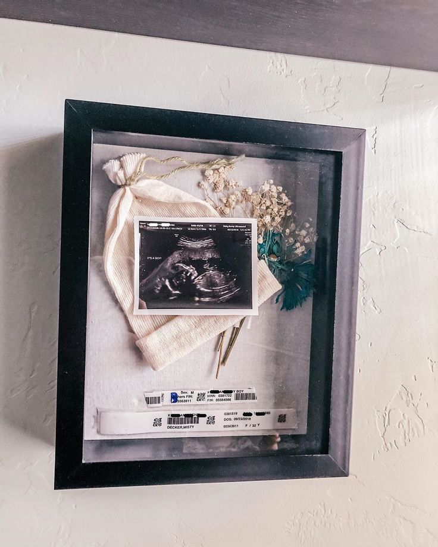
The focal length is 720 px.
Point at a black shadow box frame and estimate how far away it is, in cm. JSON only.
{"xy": [325, 298], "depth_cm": 60.3}
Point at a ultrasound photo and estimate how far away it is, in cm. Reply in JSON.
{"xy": [195, 267], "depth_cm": 57.8}
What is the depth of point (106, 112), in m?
0.56
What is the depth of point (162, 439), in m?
0.59
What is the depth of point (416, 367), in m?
0.67
